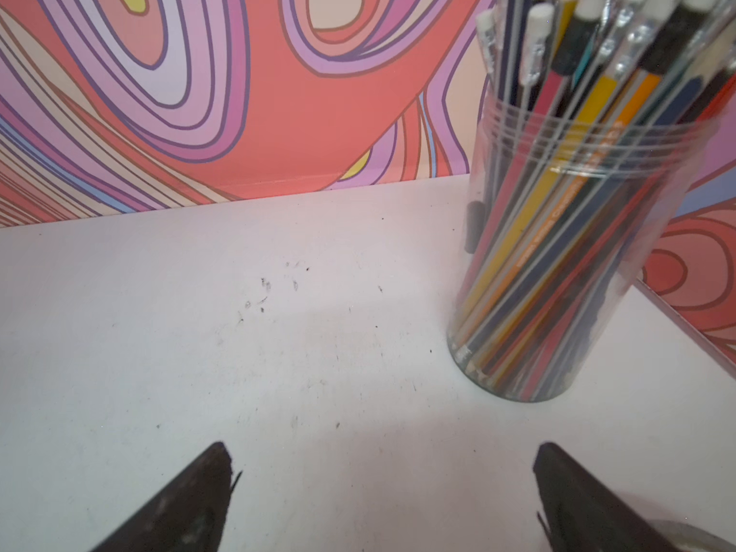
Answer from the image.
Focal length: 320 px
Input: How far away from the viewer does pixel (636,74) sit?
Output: 9.2 centimetres.
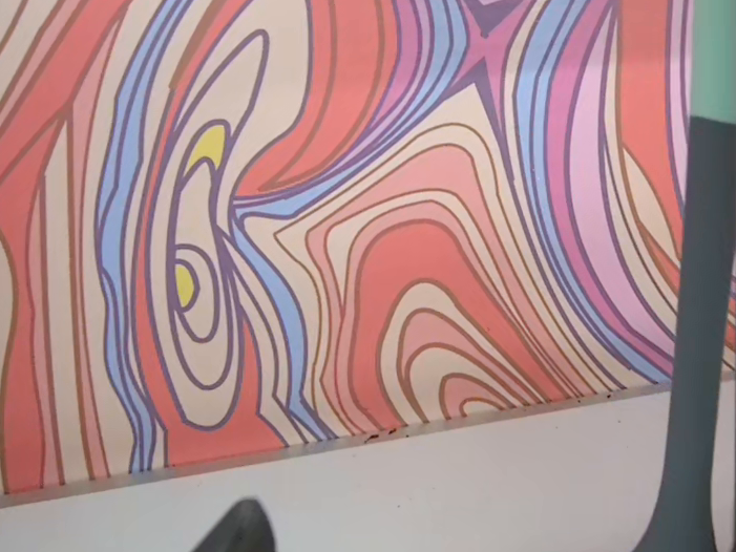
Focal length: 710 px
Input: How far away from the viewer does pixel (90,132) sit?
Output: 55.9 centimetres.
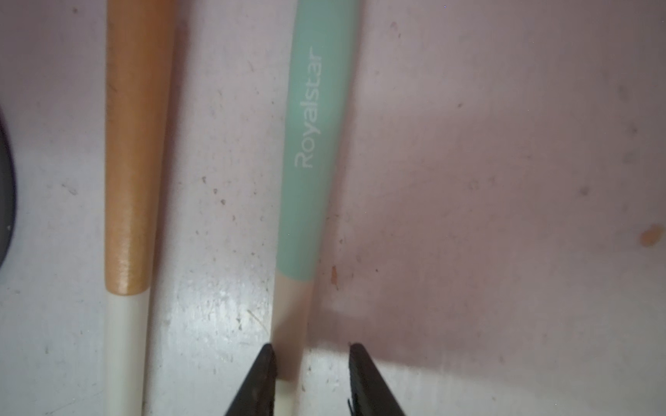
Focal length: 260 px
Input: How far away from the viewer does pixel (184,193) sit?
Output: 10.4 centimetres.
